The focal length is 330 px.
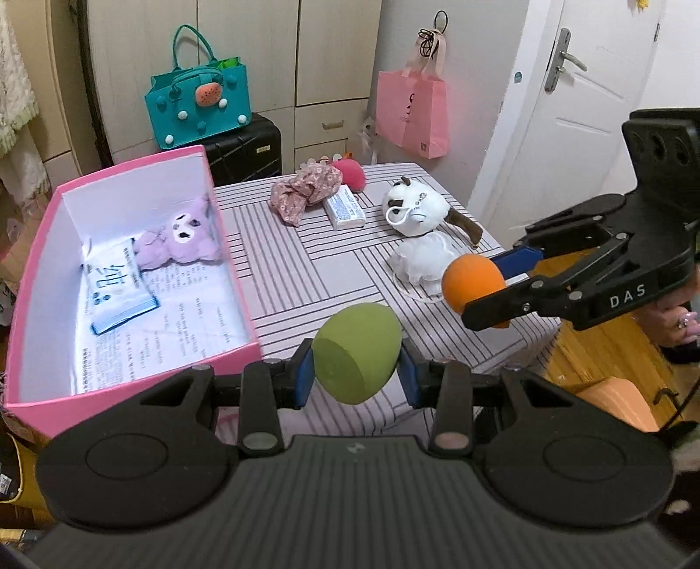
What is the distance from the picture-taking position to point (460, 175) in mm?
989

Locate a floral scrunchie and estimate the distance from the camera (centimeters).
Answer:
(304, 192), 39.8 centimeters

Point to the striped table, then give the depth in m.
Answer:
[306,271], 0.370 m

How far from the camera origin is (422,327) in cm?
33.6

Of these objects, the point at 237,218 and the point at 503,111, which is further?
the point at 503,111

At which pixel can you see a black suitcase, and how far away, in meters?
[245, 149], 0.905 meters

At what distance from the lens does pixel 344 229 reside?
427mm

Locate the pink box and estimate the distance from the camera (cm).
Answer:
(168,306), 30.7 cm

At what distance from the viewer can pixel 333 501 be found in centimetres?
4.3

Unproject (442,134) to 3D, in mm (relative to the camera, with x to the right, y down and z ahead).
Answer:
(284, -431, 953)

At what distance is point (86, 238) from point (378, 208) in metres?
0.42

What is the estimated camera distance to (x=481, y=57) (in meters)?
0.74

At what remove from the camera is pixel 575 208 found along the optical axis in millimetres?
212

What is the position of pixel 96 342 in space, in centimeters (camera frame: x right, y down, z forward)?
(-26.9, 7.6, 25.8)

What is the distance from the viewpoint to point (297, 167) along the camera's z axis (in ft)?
4.38

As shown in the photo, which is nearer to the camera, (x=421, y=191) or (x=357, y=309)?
(x=357, y=309)

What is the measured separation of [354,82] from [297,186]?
40.62 inches

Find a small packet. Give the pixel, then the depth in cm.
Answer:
(346,210), 42.3 cm

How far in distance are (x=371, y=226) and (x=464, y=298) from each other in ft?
0.86

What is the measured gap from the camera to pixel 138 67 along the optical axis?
68.7 centimetres

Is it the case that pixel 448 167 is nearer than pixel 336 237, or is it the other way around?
pixel 336 237

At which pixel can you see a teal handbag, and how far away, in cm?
(199, 109), 76.3 cm

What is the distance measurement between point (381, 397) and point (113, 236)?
0.39 metres
